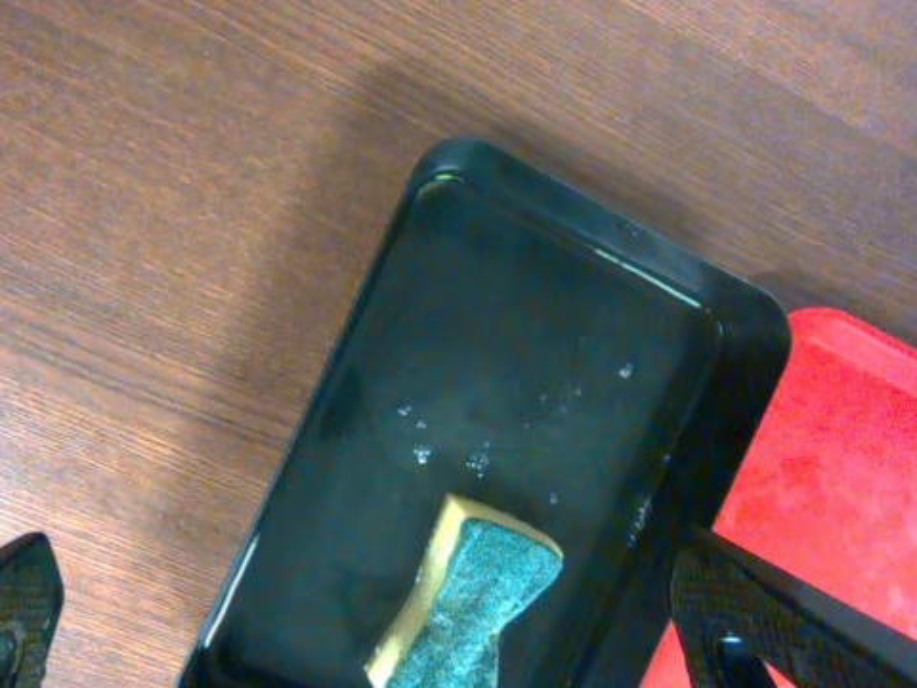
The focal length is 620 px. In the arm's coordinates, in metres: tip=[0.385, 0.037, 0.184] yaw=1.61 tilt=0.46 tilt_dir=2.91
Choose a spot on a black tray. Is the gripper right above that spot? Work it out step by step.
Black tray: at (560, 352)
Where the gripper would land: (312, 418)
Offset right in the picture ~ 0.119 m
Offset up in the picture ~ 0.028 m
Picture right, in the arm's axes = (cos(yaw), sin(yaw)) = (cos(1.61), sin(1.61)) = (-0.039, 0.999)
Picture up, in the arm's axes = (-sin(yaw), cos(yaw)) = (-0.999, -0.039)
Move = offset right * picture right + offset up * picture up = 0.119 * (-0.039, 0.999) + 0.028 * (-0.999, -0.039) = (-0.033, 0.118) m
Goal = tip + move = (0.385, 0.037) + (-0.033, 0.118) = (0.352, 0.155) m
Distance to move = sqrt((-0.033)**2 + 0.118**2) = 0.123 m
Lined up (within 0.02 m)? 0.123 >= 0.02, so no
